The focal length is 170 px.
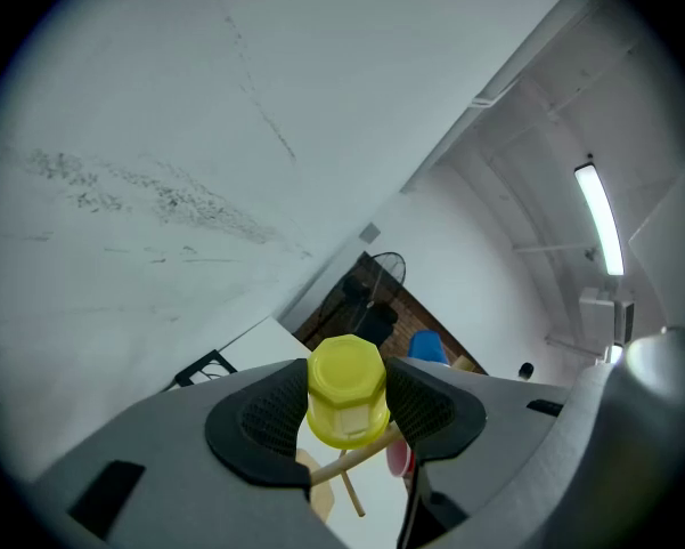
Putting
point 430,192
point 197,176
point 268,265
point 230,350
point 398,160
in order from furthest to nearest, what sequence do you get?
point 430,192 → point 398,160 → point 230,350 → point 268,265 → point 197,176

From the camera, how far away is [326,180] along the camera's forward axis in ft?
0.656

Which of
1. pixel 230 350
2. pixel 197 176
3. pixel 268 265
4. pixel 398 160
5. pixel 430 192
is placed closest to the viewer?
pixel 197 176

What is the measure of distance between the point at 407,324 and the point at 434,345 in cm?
207.8

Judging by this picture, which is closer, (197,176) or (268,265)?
(197,176)

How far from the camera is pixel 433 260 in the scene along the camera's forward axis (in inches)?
74.44

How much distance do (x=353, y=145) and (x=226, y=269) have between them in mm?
199

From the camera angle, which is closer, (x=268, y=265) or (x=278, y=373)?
(x=278, y=373)

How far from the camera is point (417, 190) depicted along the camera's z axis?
1847mm

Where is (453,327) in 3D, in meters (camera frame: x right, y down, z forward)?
(1.423, 0.674, 1.955)

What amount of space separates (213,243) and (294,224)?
12.5 cm

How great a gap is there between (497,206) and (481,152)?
783 mm

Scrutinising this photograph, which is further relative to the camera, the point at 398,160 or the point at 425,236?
the point at 425,236

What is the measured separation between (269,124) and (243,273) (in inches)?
6.65

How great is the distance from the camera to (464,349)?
6.803 ft

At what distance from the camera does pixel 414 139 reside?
371 mm

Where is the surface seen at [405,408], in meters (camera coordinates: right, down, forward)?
(0.031, 0.066, 0.070)

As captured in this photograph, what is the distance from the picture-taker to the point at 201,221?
8.9 centimetres

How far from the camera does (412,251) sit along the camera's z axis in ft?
6.131

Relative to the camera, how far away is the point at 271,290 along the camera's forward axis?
386 mm

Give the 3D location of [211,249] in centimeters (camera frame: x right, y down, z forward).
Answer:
(-10.3, -2.0, 11.6)

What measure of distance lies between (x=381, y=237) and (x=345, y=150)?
1.734 metres

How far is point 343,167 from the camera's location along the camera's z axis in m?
0.206
